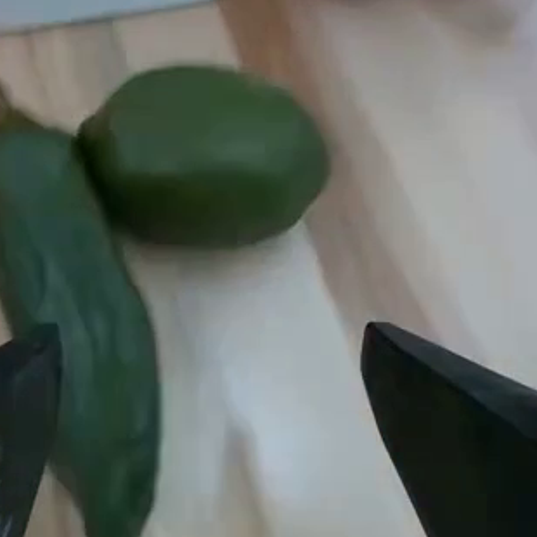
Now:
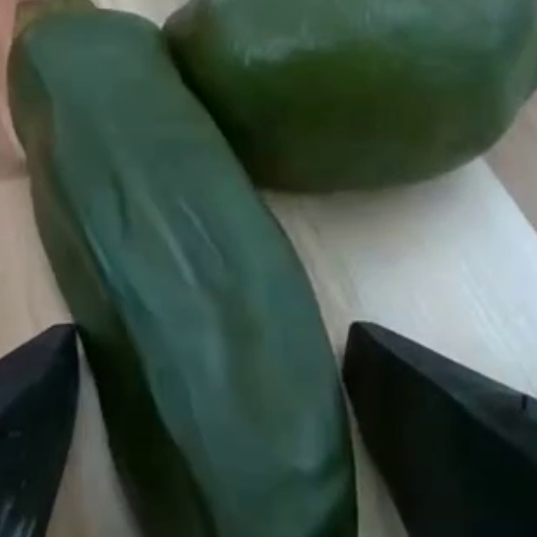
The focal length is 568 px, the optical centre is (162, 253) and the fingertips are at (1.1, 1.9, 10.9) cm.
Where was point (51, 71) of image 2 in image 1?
out of view
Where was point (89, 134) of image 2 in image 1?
[21, 229]
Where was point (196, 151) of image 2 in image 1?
[89, 239]
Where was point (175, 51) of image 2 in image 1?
[85, 150]
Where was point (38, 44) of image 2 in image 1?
out of view
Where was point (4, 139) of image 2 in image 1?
out of view
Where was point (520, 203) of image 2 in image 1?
[316, 251]
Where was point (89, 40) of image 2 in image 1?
[25, 150]
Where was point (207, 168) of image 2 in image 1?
[95, 253]
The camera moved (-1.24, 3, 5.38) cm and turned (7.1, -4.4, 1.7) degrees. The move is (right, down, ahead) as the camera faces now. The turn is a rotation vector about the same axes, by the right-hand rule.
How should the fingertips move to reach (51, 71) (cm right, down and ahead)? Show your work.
In image 1: out of view, so can't triangulate
Depth ≈ 10.5 cm
Right of the camera = (x − centre x) × depth ÷ focal length = (51 − 162) × 10.5 ÷ 568 = -2.1 cm
Down from the camera = (y − centre y) × depth ÷ focal length = (71 − 253) × 10.5 ÷ 568 = -3.4 cm
Offset = (right, down, depth) − fingertips = (-2.1, -3.4, 10.5) − (1.1, 1.9, 10.9) = (-3.2, -5.3, -0.4) cm
Would closing now pinch that exact spot? no
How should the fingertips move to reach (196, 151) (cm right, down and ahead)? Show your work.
In image 1: (89, 239)
Lens distortion: small
Without the rotation = (89, 239) rotated by (-7.1, 4.4, -1.7) degrees = (133, 311)
Parallax in y = 311 − 151 = 160 px
Pixels from centre = 311 − 253 = 58 px
Depth = (focal length × move down − pixels from centre × move ahead) ÷ parallax = (568 × 3 − 58 × 5.38) ÷ 160 = (1704 − 312.04) ÷ 160 = 1391.96 ÷ 160 = 8.7 cm
Right of the camera = (x − centre x) × depth ÷ focal length = (196 − 162) × 8.7 ÷ 568 = 0.5 cm
Down from the camera = (y − centre y) × depth ÷ focal length = (151 − 253) × 8.7 ÷ 568 = -1.6 cm
Offset = (right, down, depth) − fingertips = (0.5, -1.6, 8.7) − (1.1, 1.9, 10.9) = (-0.6, -3.5, -2.2) cm
Would closing now pinch that exact spot? no
